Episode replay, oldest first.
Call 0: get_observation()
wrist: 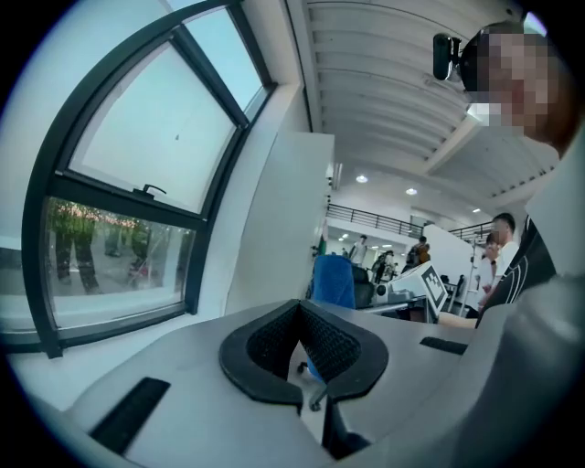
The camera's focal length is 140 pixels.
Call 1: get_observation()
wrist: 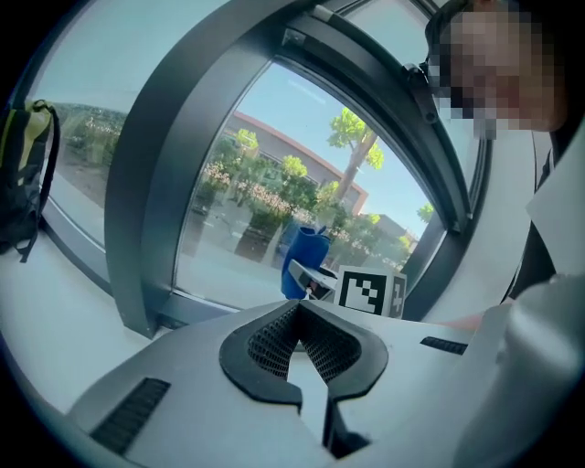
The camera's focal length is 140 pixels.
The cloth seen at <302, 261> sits 26 centimeters from the camera.
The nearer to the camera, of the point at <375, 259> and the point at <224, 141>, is the point at <224, 141>.
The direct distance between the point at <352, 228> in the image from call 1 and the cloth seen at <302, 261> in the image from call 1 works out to 23 centimeters.
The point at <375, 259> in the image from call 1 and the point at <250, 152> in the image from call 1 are 54 centimeters apart.
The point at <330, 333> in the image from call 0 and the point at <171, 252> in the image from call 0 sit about 113 centimeters from each other.
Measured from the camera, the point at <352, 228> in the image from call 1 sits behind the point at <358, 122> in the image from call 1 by 14 centimeters.
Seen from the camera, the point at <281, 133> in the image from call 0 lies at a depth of 89 centimeters.
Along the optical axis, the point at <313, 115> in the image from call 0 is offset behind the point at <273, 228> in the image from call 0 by 64 centimeters.
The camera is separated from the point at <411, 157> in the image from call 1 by 27 centimeters.
